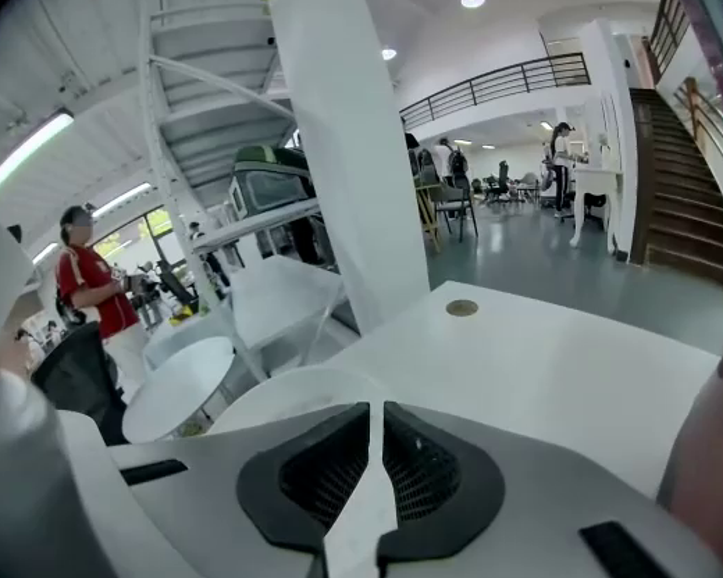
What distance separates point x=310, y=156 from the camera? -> about 60.9 centimetres
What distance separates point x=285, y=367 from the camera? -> about 117.1 centimetres
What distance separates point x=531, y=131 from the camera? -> about 318.0 centimetres
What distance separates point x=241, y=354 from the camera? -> about 67.7 centimetres
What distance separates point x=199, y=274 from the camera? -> about 56.7 centimetres
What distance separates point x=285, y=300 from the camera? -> about 104.9 centimetres
